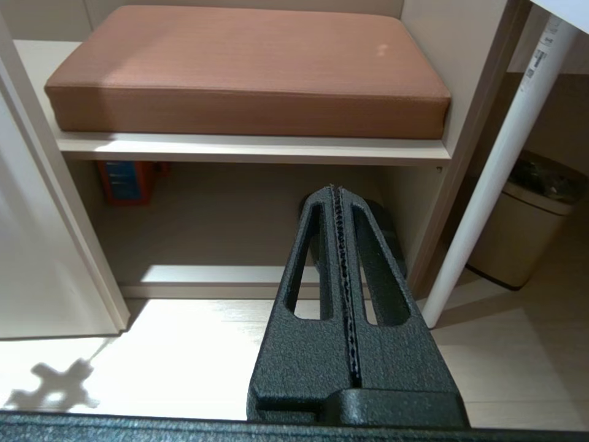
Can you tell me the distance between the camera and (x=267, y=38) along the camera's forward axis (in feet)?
2.629

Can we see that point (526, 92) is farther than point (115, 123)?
No

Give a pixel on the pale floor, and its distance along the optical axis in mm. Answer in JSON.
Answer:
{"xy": [546, 369], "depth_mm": 845}

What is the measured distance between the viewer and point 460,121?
65.1 centimetres

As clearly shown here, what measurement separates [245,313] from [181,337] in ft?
0.496

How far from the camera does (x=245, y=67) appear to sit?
69.8 centimetres

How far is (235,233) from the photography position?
1.018 meters

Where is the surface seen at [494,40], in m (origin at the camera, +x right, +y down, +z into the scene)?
(0.282, -0.254, 0.552)

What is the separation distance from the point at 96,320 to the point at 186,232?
295mm

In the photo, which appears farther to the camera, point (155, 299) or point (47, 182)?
point (155, 299)

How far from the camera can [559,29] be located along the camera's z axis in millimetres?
469

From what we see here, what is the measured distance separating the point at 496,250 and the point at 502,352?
24.2 centimetres

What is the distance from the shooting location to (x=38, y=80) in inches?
32.34

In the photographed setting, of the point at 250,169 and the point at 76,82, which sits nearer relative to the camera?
the point at 76,82

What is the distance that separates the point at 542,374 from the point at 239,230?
76.7 centimetres

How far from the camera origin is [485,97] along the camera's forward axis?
1.996 feet

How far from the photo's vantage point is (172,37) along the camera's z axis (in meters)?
0.786

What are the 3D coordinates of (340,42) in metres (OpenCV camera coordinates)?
(0.095, -0.365, 0.809)
